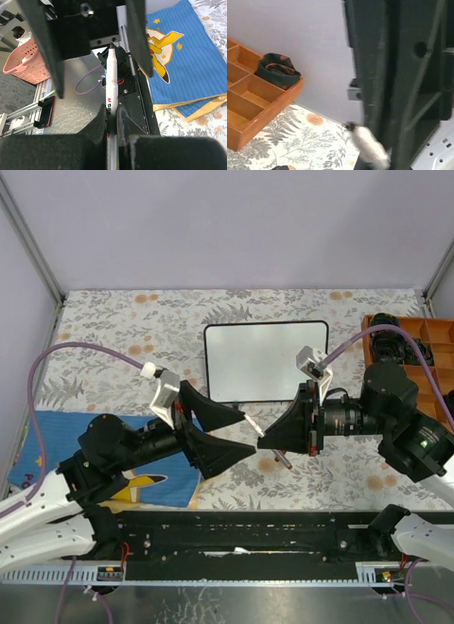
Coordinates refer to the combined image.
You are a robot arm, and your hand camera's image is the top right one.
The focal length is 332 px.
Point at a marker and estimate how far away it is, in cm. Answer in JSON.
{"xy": [368, 148], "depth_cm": 15.7}
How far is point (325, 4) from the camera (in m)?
0.722
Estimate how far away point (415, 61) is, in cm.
17.6
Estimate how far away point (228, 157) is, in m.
0.577
